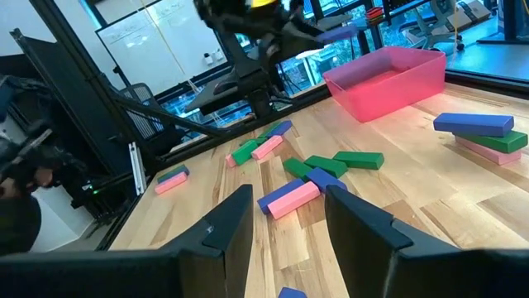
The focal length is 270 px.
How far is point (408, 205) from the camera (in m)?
0.304
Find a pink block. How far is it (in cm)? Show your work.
Position in the image: (306, 193)
Edges: (271, 212), (317, 187)
Apparent size = √((317 - 271)² + (212 - 187)²) = 52 px
Real size ≈ 7.3 cm
Depth = focal length × real size / apparent size = 270 × 7.3 / 52 = 37.9 cm
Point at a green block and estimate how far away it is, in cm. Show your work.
Position in the image: (368, 161)
Edges: (333, 159), (383, 161)
Apparent size = √((383 - 333)² + (161 - 159)²) = 50 px
Real size ≈ 7.6 cm
Depth = focal length × real size / apparent size = 270 × 7.6 / 50 = 41.0 cm
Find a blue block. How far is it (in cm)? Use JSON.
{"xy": [489, 125], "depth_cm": 29.7}
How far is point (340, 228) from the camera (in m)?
0.089
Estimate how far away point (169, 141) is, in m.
2.573
